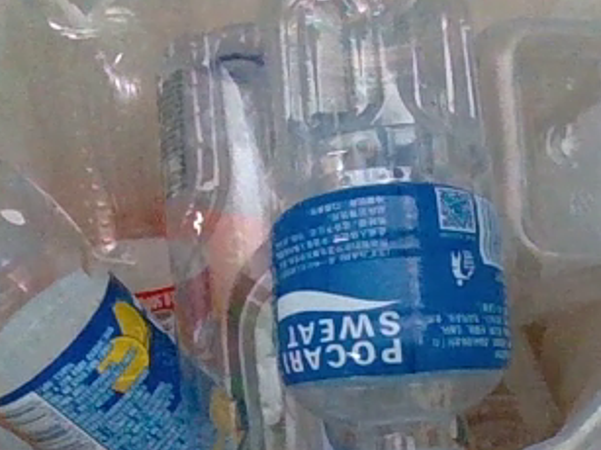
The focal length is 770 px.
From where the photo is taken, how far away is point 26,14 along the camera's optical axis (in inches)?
11.58

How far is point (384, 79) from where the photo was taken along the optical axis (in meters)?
0.209

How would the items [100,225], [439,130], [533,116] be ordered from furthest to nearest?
[100,225] → [533,116] → [439,130]

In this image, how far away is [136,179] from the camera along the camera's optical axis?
0.328 m

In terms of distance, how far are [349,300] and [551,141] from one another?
8.9cm

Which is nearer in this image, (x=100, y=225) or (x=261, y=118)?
(x=261, y=118)

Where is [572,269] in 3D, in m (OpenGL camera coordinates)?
(0.082, -0.013, -0.222)

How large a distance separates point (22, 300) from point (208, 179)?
68 mm

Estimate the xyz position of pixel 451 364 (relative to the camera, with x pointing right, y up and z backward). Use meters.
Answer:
(0.037, -0.034, -0.183)

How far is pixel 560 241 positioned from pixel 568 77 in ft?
0.173

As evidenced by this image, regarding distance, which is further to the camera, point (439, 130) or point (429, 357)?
point (439, 130)

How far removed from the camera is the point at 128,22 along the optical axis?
0.307m

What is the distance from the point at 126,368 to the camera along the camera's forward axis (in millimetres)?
245

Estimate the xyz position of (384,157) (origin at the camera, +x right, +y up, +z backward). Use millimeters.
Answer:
(22, 17, -199)

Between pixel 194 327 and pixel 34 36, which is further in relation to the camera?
pixel 34 36

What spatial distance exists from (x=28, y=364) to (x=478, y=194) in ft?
0.462

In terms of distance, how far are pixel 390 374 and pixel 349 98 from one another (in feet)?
0.247

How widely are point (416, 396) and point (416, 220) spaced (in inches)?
1.75

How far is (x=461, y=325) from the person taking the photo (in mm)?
185

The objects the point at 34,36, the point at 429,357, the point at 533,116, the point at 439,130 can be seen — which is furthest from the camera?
the point at 34,36

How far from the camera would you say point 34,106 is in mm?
306

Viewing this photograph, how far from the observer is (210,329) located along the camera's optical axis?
0.818 ft

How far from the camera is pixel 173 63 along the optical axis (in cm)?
27.7
